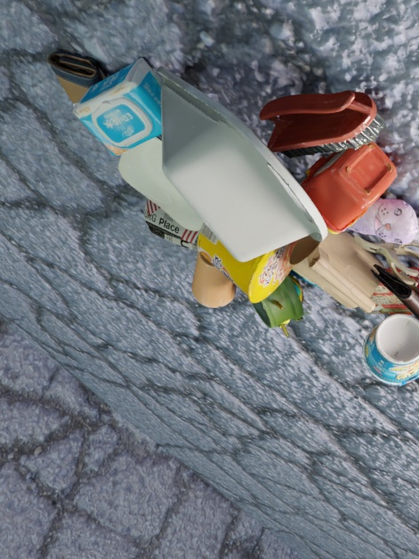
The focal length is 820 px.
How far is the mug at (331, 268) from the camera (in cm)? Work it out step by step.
Edges: (303, 259), (375, 309)
Actual size parallel to the image plane ≈ 11.7 cm
Size in pixels = √((375 − 303)² + (309 − 259)²) = 88 px
Depth = focal length × actual size / size in pixels = 820 × 11.7 / 88 = 109.0 cm
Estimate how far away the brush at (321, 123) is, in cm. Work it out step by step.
Edges: (261, 118), (376, 105)
Actual size parallel to the image plane ≈ 12.5 cm
Size in pixels = √((376 − 261)² + (118 − 105)²) = 116 px
Depth = focal length × actual size / size in pixels = 820 × 12.5 / 116 = 88.4 cm
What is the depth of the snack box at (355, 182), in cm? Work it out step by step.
Edges: (317, 208), (382, 150)
Actual size parallel to the image plane ≈ 9.9 cm
Size in pixels = √((382 − 317)² + (208 − 150)²) = 87 px
Depth = focal length × actual size / size in pixels = 820 × 9.9 / 87 = 93.3 cm
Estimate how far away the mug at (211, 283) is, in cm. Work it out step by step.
Edges: (196, 259), (234, 297)
Actual size parallel to the image plane ≈ 9.2 cm
Size in pixels = √((234 − 196)² + (297 − 259)²) = 54 px
Depth = focal length × actual size / size in pixels = 820 × 9.2 / 54 = 139.7 cm
